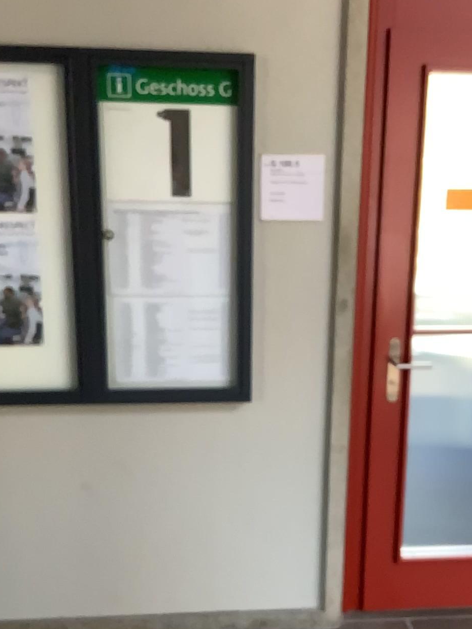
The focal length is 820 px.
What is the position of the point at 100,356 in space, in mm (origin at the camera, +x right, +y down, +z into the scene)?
(-459, 145, 2800)

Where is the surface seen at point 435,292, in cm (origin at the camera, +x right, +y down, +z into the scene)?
(70, -8, 289)

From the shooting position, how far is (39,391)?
2782 mm

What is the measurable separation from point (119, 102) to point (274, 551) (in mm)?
1646

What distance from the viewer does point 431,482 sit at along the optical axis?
302cm

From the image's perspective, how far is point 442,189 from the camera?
9.29ft

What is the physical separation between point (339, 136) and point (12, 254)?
1.13 metres

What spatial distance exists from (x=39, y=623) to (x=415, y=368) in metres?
1.64

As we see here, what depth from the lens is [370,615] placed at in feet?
9.86

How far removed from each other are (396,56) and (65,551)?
2.05 m

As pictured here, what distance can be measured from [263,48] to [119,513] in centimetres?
164

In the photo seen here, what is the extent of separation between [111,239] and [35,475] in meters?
0.86

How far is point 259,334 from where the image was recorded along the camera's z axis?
9.27ft

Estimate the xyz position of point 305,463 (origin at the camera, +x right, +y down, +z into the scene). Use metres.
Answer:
(0.25, 0.54, 2.92)

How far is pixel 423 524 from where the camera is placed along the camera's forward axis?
120 inches

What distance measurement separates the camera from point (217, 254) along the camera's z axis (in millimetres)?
2764

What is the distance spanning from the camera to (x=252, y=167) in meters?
2.72

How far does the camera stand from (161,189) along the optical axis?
2.71m
